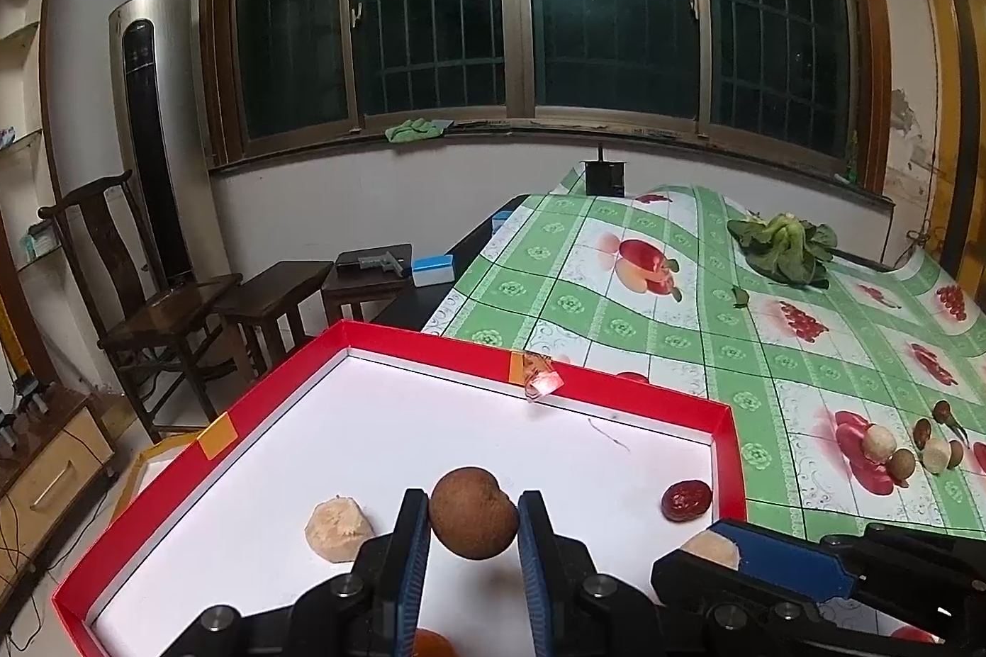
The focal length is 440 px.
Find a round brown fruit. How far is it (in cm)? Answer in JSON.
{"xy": [473, 521], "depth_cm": 10.8}
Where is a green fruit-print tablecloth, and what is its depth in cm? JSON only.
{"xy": [691, 307], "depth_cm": 38.5}
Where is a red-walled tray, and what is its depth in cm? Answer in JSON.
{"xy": [648, 394], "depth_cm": 23.6}
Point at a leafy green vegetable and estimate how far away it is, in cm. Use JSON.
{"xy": [785, 247], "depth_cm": 45.0}
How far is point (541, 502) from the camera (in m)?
0.11
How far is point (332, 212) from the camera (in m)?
1.53
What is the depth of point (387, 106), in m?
1.46
